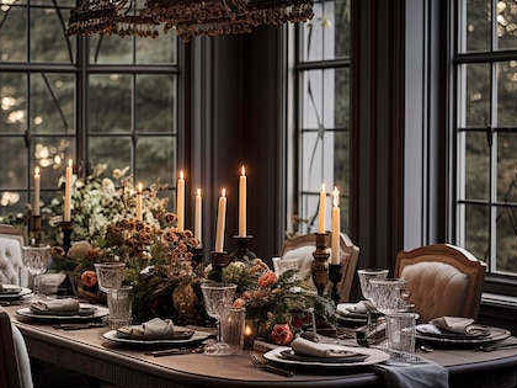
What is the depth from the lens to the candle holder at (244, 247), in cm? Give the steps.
Edge pixels: (245, 235), (245, 261)
Physical size across the view ≈ 8.8 cm
Size in pixels = 261 - 235 = 26 px
Focal length ≈ 1140 px
Depth = focal length × physical size / size in pixels = 1140 × 8.8 / 26 = 385.8 cm
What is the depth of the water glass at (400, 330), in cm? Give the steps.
Edge pixels: (401, 312), (401, 351)
Physical size across the view ≈ 11.6 cm
Size in pixels = 351 - 312 = 39 px
Depth = focal length × physical size / size in pixels = 1140 × 11.6 / 39 = 339.1 cm
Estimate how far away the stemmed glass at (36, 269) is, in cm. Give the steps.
Edge pixels: (36, 246), (36, 294)
Physical size across the view ≈ 18.2 cm
Size in pixels = 294 - 246 = 48 px
Depth = focal length × physical size / size in pixels = 1140 × 18.2 / 48 = 432.2 cm
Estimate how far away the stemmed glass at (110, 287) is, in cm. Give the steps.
Edge pixels: (110, 262), (110, 324)
Physical size across the view ≈ 21.0 cm
Size in pixels = 324 - 262 = 62 px
Depth = focal length × physical size / size in pixels = 1140 × 21.0 / 62 = 386.1 cm
